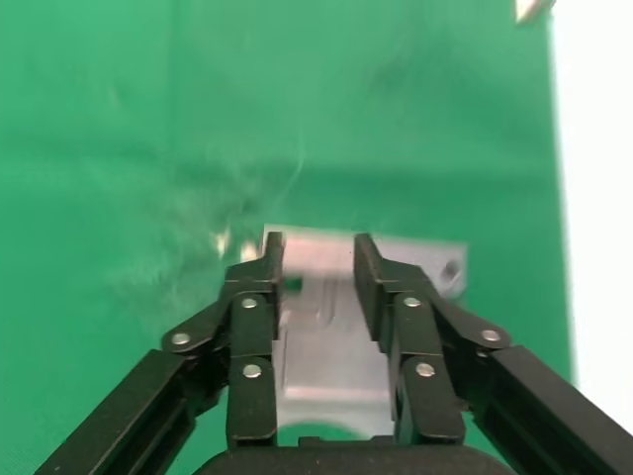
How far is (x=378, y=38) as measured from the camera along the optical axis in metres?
0.27

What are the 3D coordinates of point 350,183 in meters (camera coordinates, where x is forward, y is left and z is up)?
(0.256, -0.020, 0.032)

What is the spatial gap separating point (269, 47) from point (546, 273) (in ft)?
0.71

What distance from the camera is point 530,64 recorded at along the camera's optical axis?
0.931ft

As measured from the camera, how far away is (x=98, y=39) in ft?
0.81

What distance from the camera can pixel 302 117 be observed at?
0.843 ft

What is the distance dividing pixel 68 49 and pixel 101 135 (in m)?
0.06

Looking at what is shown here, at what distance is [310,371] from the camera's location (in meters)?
0.20

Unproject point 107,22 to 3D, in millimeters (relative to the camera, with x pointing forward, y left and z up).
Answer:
(248, 123, 126)

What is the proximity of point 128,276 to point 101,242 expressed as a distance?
24 mm

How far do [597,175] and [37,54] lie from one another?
0.35 meters

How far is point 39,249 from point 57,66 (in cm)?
10.5

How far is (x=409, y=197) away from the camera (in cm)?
26.0

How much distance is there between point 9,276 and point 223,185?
12.5 cm

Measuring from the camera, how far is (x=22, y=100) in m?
0.23

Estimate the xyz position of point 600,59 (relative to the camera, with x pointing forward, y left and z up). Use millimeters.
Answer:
(296, -190, 119)

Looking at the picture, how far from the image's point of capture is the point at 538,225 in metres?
0.27

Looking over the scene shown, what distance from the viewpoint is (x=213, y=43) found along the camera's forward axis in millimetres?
255
